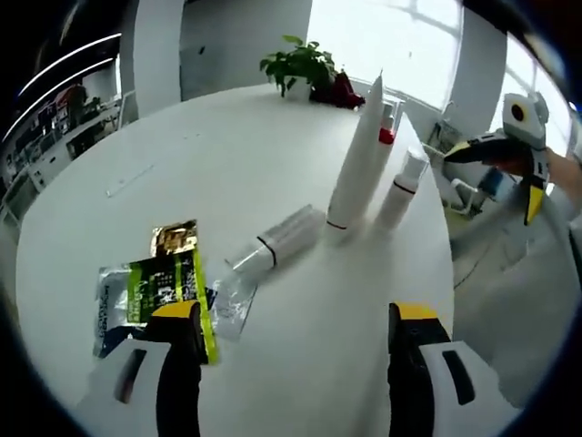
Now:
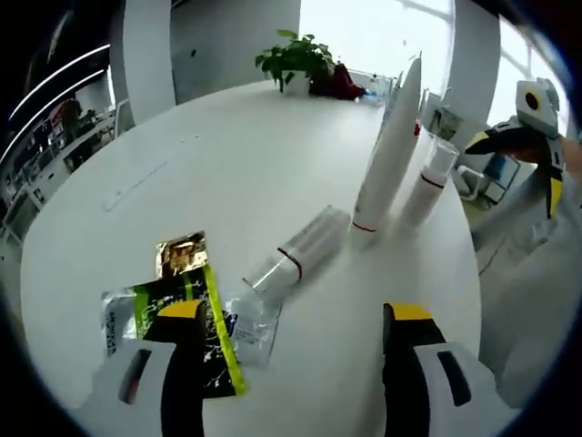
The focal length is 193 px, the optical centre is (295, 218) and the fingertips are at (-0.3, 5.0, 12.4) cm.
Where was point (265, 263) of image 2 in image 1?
[245, 248]
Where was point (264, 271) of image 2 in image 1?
[243, 255]
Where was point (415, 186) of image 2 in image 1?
[388, 191]
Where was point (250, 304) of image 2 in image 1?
[230, 285]
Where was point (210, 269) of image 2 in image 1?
[198, 252]
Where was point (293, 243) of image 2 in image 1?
[271, 234]
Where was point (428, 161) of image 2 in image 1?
[401, 168]
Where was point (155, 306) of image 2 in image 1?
[146, 281]
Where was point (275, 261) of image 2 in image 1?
[254, 247]
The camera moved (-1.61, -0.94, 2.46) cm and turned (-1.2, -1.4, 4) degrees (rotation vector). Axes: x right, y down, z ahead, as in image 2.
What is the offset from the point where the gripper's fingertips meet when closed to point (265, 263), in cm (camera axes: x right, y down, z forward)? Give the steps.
Same point in image 1: (245, 248)
Lens distortion: small
Without the rotation = (245, 248) rotated by (1.2, 1.4, -4) degrees = (252, 247)
Parallax in y = 247 − 263 = -16 px
Pixels from centre = 247 − 218 = 29 px
Depth = (focal length × move down − pixels from centre × move ahead) / parallax = (193 × (-0.94) − 29 × 2.46) / (-16) = (-181.42 − 71.34) / (-16) = -252.76 / (-16) = 15.8 cm
Right of the camera = (x − centre x) × depth / focal length = (265 − 295) × 15.8 / 193 = -2.5 cm
Down from the camera = (y − centre y) × depth / focal length = (263 − 218) × 15.8 / 193 = 3.7 cm
From the fingertips = (right, down, depth) − fingertips = (-2.5, 3.7, 15.8) − (-0.3, 5.0, 12.4) = (-2.2, -1.3, 3.4) cm
If I closed now, would that point be between the fingertips? no
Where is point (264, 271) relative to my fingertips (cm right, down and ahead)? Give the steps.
Same point in image 1: (243, 255)
Lens distortion: small
Without the rotation = (243, 255) rotated by (1.2, 1.4, -4) degrees = (251, 254)
Parallax in y = 254 − 271 = -17 px
Pixels from centre = 254 − 218 = 36 px
Depth = (focal length × move down − pixels from centre × move ahead) / parallax = (193 × (-0.94) − 36 × 2.46) / (-17) = (-181.42 − 88.56) / (-17) = -269.98 / (-17) = 15.9 cm
Right of the camera ≈ -2.6 cm
Down from the camera ≈ 4.6 cm
From the fingertips = (right, down, depth) − fingertips = (-2.6, 4.6, 15.9) − (-0.3, 5.0, 12.4) = (-2.3, -0.4, 3.5) cm
If I closed now, would that point be between the fingertips? no
